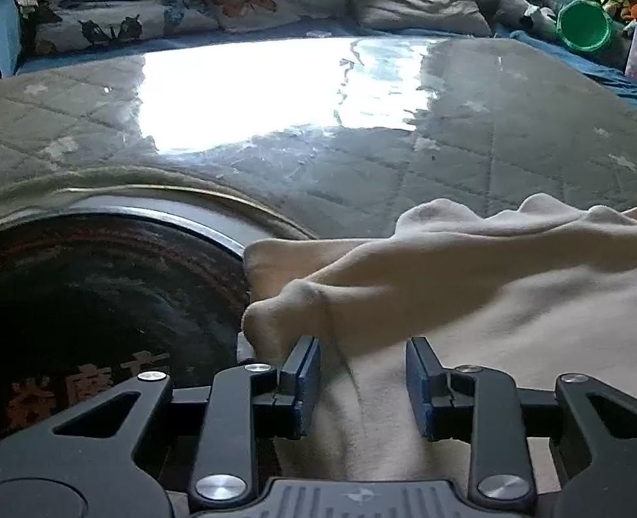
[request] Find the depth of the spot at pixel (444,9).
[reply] 166.4 centimeters.
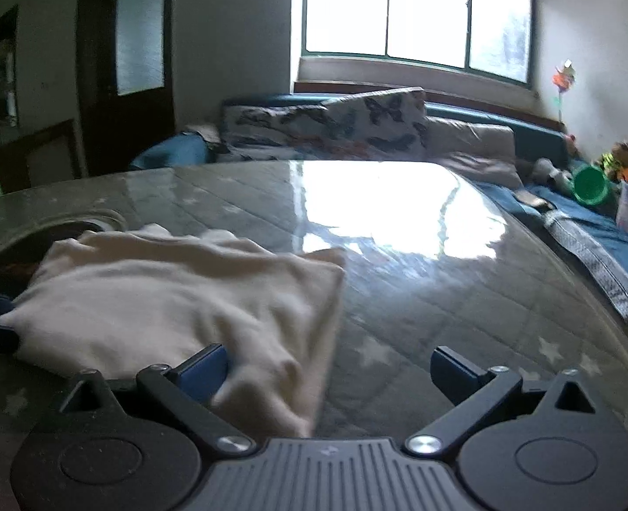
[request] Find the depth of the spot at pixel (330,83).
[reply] 199.0 centimeters.
